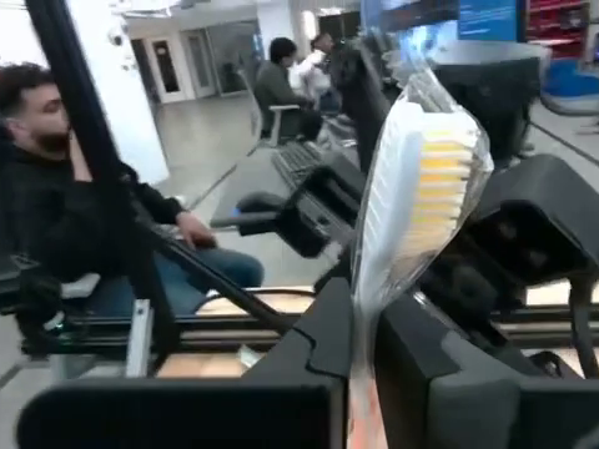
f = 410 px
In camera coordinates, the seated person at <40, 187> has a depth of 105.3 cm.
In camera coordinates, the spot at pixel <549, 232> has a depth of 16.5 cm.
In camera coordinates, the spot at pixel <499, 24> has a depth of 69.9 cm.
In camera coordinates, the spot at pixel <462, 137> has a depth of 7.4 cm.
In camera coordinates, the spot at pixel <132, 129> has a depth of 410.4 cm.
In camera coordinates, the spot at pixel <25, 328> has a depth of 70.8 cm.
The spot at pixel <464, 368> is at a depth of 6.0 cm.
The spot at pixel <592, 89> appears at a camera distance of 473.2 cm.
